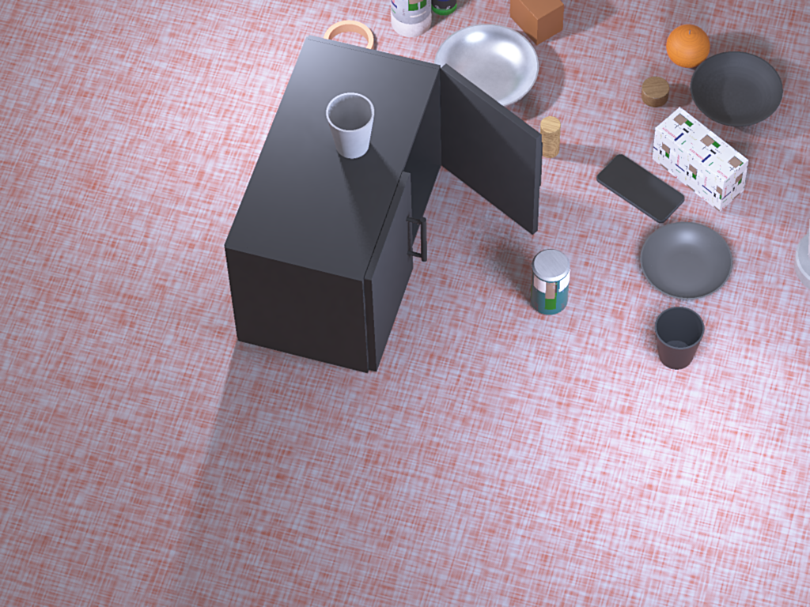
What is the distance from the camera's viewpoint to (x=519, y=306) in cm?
484.0

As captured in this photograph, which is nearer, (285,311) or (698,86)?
(285,311)

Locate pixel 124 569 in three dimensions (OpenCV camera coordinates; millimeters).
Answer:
(-469, 445, 4585)

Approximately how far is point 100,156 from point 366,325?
69.4 centimetres

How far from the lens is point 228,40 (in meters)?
5.157

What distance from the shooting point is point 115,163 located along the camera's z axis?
5.016m

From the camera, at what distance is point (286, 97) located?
4.712m

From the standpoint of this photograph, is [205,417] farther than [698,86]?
No

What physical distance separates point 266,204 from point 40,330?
51.9 cm

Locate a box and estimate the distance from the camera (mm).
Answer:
(538,17), 5070 mm

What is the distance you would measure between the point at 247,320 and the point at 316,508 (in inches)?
14.00

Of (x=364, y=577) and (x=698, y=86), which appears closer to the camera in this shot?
(x=364, y=577)

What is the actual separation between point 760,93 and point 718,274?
0.411 m

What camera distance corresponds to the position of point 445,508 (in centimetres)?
463.3

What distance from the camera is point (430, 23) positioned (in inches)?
203.25

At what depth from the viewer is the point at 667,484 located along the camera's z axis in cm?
464.9

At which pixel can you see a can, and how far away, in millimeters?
(550, 281), 4729 millimeters

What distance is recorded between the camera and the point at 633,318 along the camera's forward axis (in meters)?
4.822

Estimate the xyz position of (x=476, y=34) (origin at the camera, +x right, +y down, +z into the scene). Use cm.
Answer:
(13.4, -50.3, 511.7)
